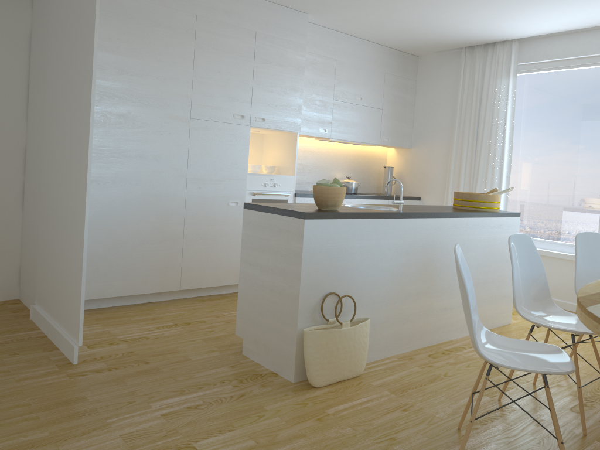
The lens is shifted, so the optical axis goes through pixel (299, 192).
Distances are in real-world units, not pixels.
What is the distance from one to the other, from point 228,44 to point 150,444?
3.31m

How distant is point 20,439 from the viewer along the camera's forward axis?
83.4 inches

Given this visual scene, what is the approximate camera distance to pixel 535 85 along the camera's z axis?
214 inches

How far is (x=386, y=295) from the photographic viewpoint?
333 cm

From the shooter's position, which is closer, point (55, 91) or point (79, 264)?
point (79, 264)

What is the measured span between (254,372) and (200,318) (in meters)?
1.10

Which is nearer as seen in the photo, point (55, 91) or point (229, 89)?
point (55, 91)

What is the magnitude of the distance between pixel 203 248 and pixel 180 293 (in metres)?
0.44

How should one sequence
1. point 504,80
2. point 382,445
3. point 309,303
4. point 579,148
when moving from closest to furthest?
point 382,445 → point 309,303 → point 579,148 → point 504,80

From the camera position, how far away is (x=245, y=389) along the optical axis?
9.01 feet

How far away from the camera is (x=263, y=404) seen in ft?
8.48

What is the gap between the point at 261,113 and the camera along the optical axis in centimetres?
478

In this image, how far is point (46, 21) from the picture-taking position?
146 inches

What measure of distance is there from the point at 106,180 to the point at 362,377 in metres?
2.35

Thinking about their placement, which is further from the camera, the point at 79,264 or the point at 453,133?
the point at 453,133

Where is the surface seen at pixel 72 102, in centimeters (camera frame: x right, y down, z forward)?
(-137, -54, 312)

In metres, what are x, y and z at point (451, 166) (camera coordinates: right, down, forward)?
(1.75, -0.30, 6.00)

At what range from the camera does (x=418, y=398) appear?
9.11ft

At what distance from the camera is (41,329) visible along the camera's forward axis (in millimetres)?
3452

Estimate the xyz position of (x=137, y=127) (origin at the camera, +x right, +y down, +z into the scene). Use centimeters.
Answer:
(-126, -51, 404)

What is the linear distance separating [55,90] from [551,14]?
4.11 m

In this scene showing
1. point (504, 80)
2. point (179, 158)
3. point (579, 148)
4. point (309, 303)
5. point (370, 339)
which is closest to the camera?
point (309, 303)

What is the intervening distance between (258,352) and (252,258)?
0.56m
